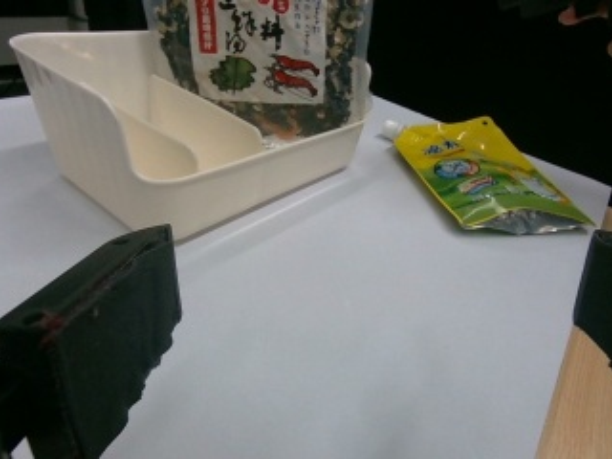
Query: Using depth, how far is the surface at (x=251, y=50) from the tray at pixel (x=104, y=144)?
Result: The surface at (x=251, y=50) and the tray at pixel (x=104, y=144) sit about 13.6 centimeters from each other.
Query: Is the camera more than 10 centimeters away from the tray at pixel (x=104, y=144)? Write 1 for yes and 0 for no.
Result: 1
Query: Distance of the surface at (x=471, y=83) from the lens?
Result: The estimated depth of the surface at (x=471, y=83) from the camera is 78.7 centimeters.
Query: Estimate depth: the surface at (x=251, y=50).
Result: The surface at (x=251, y=50) is at a depth of 31.3 centimeters.
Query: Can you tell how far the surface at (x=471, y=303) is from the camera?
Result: From the viewpoint of this photo, the surface at (x=471, y=303) is 26.2 centimeters away.
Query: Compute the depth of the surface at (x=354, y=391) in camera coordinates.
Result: Looking through the camera, the surface at (x=354, y=391) is about 20.0 centimeters away.
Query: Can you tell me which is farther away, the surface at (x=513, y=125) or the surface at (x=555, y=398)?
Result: Of the surface at (x=513, y=125) and the surface at (x=555, y=398), the one farther from the camera is the surface at (x=513, y=125).
